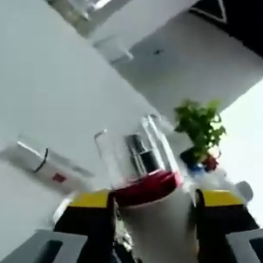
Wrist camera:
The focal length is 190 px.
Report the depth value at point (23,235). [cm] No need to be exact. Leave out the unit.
14
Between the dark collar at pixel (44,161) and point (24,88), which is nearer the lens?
dark collar at pixel (44,161)
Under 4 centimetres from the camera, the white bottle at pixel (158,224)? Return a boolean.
false
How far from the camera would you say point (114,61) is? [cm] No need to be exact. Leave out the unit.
139
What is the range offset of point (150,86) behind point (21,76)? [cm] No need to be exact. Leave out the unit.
258
